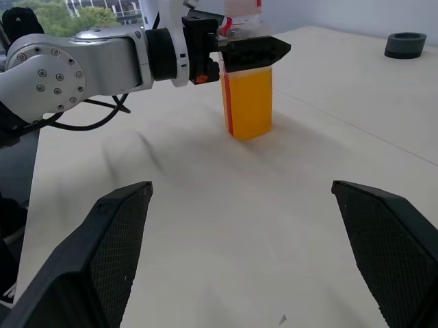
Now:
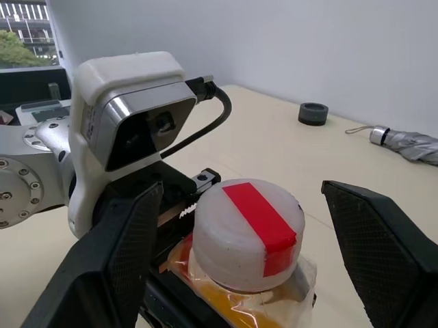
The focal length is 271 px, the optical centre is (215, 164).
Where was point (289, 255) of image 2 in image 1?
moved
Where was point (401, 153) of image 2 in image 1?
out of view
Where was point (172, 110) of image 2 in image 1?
out of view
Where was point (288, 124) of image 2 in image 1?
[375, 60]
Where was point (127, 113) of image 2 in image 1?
out of view
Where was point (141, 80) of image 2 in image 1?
out of view
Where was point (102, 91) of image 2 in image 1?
out of view
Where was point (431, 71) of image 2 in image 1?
out of view
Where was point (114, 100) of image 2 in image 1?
out of view
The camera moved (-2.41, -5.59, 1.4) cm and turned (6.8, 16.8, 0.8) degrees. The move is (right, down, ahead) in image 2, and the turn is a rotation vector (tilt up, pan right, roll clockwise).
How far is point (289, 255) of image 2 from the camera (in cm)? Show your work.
Match in image 1: it moved, so can't triangulate
Depth by eye ≈ 9.4 cm
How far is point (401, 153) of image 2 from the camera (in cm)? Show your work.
Match in image 1: out of view, so can't triangulate
Depth by eye ≈ 49.3 cm
